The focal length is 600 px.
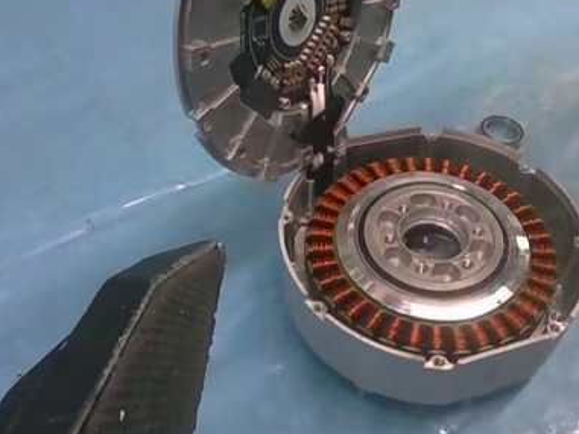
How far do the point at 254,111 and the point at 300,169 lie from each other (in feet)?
0.10

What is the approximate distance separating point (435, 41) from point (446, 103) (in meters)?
0.05

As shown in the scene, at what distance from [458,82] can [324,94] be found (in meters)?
0.11

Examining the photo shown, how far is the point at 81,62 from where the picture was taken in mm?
289

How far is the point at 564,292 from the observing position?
16.9 cm

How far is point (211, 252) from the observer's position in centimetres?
9.9

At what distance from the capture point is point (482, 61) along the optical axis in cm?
28.5

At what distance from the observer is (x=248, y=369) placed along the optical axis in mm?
175

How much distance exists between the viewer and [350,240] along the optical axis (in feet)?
0.58

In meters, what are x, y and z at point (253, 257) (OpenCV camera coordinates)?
(-0.012, 0.014, 0.205)

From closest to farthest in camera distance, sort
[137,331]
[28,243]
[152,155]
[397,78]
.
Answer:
[137,331]
[28,243]
[152,155]
[397,78]

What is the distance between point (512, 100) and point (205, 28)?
0.562 feet

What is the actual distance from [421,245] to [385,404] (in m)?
0.05

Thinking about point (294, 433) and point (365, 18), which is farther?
point (365, 18)

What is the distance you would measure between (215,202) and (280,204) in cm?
2.4

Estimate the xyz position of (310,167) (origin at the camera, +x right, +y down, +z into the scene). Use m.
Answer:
(0.007, -0.016, 0.194)

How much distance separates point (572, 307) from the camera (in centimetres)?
15.5

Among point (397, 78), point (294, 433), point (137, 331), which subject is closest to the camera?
point (137, 331)

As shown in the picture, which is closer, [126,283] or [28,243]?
[126,283]

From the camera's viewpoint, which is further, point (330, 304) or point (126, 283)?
point (330, 304)

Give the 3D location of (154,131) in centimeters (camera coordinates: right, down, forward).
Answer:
(-5.4, -3.5, 25.4)

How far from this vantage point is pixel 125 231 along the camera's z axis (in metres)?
0.21

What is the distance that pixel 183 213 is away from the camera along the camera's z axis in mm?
221
